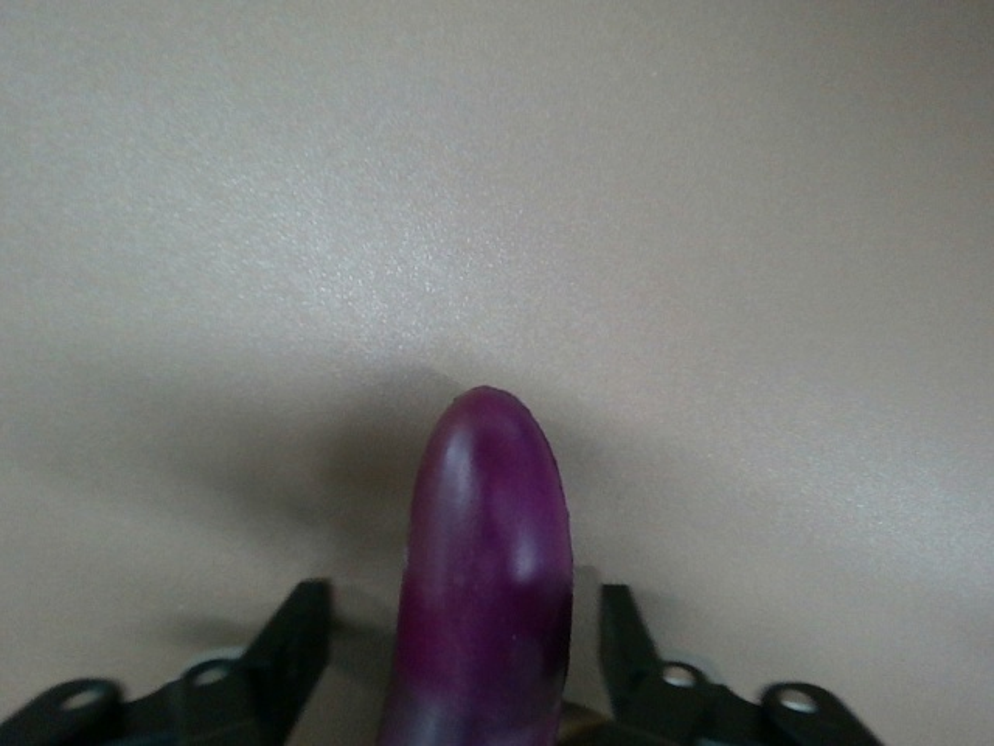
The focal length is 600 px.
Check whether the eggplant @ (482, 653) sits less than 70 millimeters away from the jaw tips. Yes
